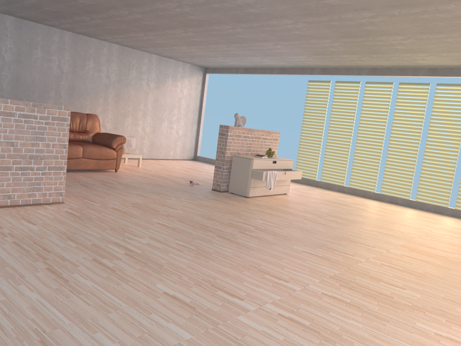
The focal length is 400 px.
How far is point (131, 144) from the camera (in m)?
8.116
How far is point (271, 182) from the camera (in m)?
6.099
